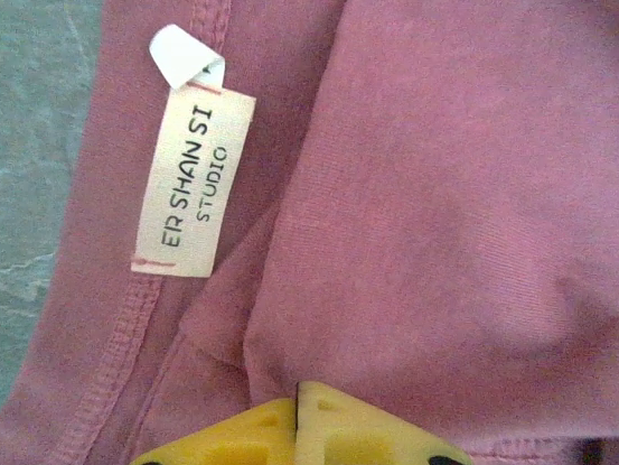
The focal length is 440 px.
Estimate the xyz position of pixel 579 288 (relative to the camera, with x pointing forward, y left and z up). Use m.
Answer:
(0.102, -0.062, -0.013)

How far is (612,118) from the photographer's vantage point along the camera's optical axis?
102 millimetres

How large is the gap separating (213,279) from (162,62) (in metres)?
0.045

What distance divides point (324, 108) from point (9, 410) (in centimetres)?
9.6

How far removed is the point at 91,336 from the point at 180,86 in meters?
0.057

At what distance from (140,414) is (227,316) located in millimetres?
33

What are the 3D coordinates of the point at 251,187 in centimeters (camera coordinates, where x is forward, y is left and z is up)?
(9.5, 1.3, 1.0)

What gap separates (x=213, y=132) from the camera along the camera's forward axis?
0.088m

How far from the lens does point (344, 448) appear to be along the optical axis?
0.231 feet

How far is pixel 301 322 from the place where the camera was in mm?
92

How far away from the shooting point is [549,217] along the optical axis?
0.100 meters

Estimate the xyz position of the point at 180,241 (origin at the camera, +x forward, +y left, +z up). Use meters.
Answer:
(0.092, 0.027, -0.002)

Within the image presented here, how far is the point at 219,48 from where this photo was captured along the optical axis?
3.47 inches

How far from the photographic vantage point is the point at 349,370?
9.6 cm

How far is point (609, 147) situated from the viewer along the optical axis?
102mm

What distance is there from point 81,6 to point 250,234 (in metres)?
0.055

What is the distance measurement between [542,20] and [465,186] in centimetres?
4.0

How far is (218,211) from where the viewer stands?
9.3 centimetres
